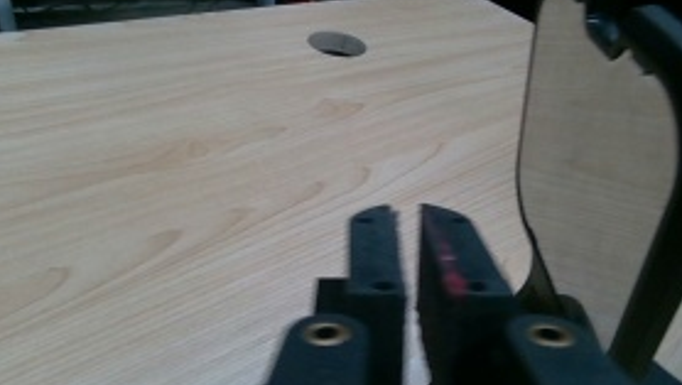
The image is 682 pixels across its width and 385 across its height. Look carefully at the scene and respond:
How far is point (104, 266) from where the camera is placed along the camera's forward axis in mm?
229

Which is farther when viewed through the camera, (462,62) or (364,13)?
(364,13)

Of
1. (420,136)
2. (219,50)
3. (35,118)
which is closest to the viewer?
(35,118)

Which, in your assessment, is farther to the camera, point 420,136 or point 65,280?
point 420,136

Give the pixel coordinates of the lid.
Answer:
(602, 158)

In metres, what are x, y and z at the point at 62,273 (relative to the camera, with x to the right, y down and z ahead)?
(-0.117, 0.034, 0.223)

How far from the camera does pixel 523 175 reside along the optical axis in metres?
0.144

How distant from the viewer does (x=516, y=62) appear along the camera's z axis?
0.484 metres

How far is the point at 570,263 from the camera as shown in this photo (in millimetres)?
104

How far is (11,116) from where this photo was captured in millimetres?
300

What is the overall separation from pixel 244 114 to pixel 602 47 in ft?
0.877

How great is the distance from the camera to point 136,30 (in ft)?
1.334

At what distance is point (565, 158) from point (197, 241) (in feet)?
0.586

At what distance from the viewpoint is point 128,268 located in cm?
23.1

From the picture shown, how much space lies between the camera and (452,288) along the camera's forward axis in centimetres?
7.9

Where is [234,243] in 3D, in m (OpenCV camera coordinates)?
(-0.050, 0.025, 0.252)

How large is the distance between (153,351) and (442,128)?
243mm

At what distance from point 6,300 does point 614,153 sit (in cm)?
22.0
